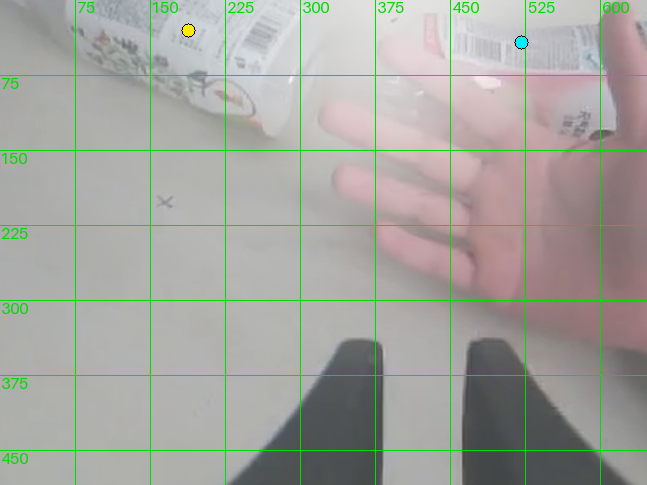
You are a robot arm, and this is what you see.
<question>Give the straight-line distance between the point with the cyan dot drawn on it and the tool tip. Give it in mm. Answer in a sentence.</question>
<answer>The separation between the fingertips and the point with the cyan dot drawn on it measures 303 millimetres.</answer>
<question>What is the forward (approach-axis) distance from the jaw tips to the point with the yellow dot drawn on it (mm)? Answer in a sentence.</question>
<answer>The approach depth from the fingertips to the point with the yellow dot drawn on it is about 291 millimetres.</answer>
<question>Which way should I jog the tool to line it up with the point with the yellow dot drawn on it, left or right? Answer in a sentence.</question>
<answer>The side of the gripper that the point with the yellow dot drawn on it is on is the left.</answer>
